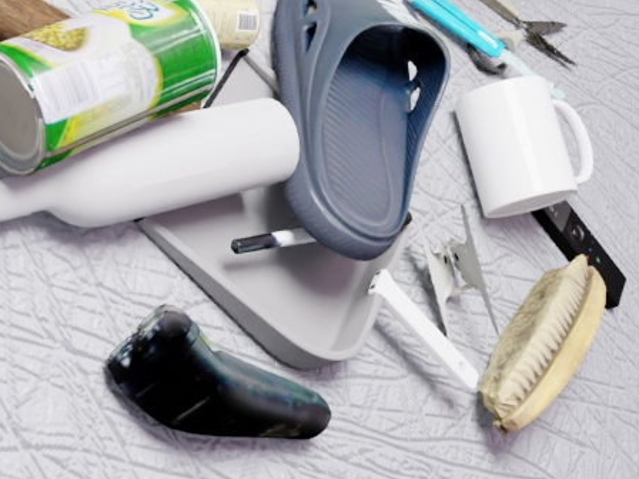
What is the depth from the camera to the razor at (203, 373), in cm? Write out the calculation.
Opposite edges: (134, 330), (313, 438)
True size across the line of sight ≈ 11.7 cm
Apparent size = sqrt((313 - 134)^2 + (438 - 330)^2) = 209 px
Focal length ≈ 1310 px
Distance from the camera = focal length * true size / apparent size = 1310 * 11.7 / 209 = 73.3 cm
